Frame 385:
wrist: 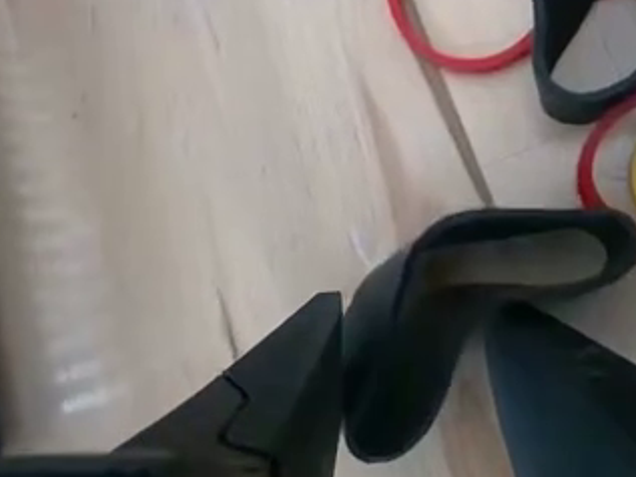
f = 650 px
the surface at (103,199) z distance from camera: 14.0 cm
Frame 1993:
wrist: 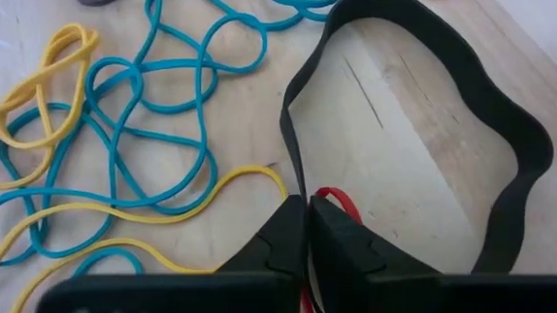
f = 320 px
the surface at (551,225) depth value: 11.1 cm
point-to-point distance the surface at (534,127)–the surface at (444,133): 3.1 cm
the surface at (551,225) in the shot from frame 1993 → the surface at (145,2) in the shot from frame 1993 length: 19.0 cm
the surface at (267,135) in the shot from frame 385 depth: 12.6 cm
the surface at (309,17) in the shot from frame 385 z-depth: 12.3 cm
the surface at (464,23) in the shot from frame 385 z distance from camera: 11.2 cm
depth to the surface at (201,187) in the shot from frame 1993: 11.4 cm
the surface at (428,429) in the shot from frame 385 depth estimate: 10.2 cm
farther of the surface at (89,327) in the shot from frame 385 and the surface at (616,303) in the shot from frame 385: The surface at (89,327) in the shot from frame 385
